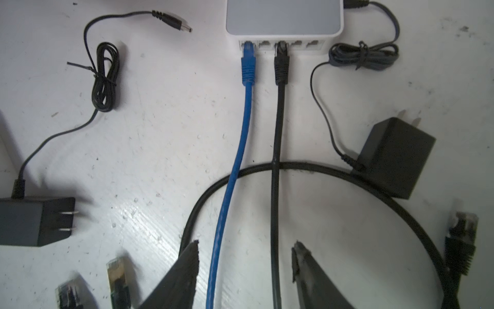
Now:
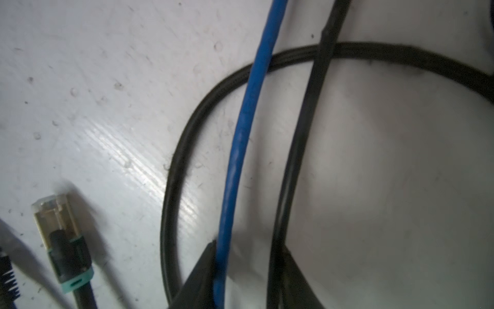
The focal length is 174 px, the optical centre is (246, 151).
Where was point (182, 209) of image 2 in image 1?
hidden
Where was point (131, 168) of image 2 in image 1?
[161, 240]
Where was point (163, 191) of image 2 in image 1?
[177, 252]
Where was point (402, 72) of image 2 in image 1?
[304, 173]
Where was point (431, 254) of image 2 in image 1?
[357, 288]
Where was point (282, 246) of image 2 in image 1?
on the gripper
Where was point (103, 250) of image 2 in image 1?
[138, 296]
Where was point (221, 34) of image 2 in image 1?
[208, 165]
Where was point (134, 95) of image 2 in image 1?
[165, 198]
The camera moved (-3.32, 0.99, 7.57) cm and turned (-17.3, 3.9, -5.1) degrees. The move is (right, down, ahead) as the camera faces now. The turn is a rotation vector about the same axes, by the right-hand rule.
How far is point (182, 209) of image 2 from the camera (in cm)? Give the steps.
Same point in image 1: hidden, so can't triangulate
Depth ≈ 9.3 cm
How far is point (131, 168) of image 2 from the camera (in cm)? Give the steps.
Same point in image 1: (161, 240)
Lens distortion: small, but non-square pixels can throw off triangulation
Depth ≈ 8.9 cm
